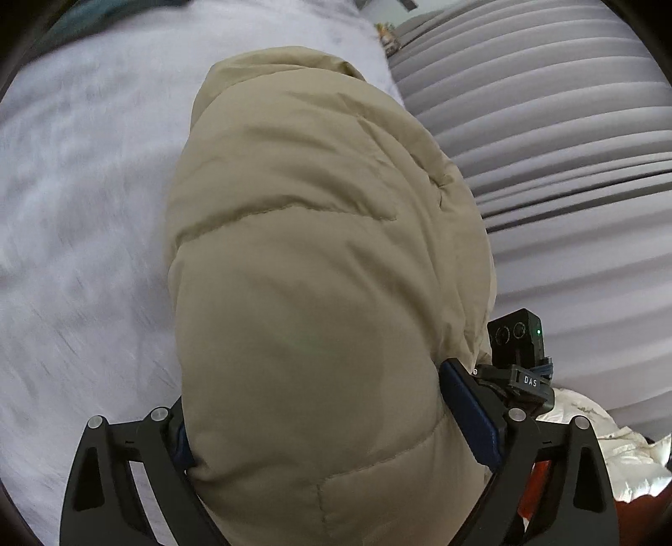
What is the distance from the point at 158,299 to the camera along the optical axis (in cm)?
17.1

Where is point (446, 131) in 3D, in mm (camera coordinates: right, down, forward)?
(401, -573, 771)

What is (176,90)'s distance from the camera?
0.625 ft

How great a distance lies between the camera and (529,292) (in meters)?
0.621

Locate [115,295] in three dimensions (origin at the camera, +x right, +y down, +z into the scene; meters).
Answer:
(-0.167, 0.005, 0.145)

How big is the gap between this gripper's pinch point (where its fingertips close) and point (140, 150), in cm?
24.7

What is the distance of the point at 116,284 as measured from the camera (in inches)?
5.77

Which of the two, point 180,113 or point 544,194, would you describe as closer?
point 180,113

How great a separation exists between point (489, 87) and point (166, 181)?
103.7 cm

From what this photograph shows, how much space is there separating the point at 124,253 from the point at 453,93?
1.106m

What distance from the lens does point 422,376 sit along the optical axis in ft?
0.285

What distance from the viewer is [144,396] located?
14.5cm

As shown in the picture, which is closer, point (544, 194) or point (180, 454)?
point (180, 454)

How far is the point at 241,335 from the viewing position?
0.064m

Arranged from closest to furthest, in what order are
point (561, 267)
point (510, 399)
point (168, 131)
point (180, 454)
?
point (180, 454) → point (510, 399) → point (168, 131) → point (561, 267)

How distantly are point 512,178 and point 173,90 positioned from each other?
859 mm

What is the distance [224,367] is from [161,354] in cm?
14.8

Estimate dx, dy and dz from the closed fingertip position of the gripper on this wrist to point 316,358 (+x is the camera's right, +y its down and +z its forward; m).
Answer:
(-0.005, -0.016, -0.062)

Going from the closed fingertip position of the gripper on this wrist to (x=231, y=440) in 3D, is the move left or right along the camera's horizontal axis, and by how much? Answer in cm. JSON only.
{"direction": "left", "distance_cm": 2.9}

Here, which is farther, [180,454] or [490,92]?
[490,92]

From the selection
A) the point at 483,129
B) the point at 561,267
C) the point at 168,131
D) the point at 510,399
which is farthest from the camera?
the point at 483,129

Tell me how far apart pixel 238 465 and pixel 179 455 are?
21 millimetres

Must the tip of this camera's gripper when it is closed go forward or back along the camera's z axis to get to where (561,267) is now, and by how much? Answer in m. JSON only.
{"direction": "forward", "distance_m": 0.407}

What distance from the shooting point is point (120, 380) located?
0.133 m

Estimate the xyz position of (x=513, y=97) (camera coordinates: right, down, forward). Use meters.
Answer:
(0.611, -0.660, 0.560)

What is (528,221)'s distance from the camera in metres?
0.606

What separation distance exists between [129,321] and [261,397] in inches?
6.33
